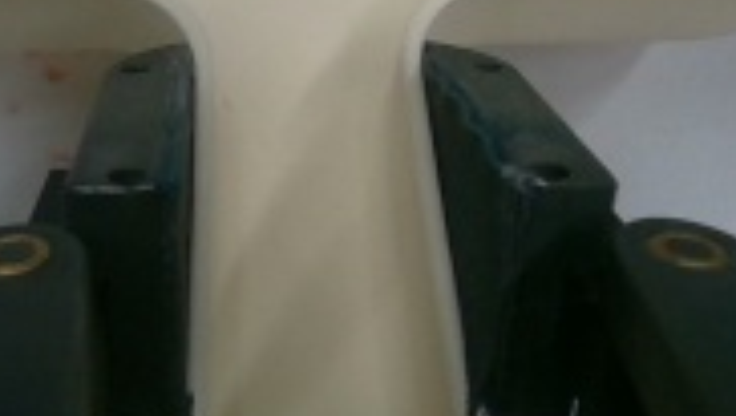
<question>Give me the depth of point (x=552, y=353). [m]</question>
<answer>0.074</answer>
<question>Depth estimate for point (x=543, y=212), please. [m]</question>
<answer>0.069</answer>
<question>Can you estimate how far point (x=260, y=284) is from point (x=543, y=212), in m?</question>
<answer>0.040</answer>
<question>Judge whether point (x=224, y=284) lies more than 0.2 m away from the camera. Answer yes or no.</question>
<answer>no</answer>
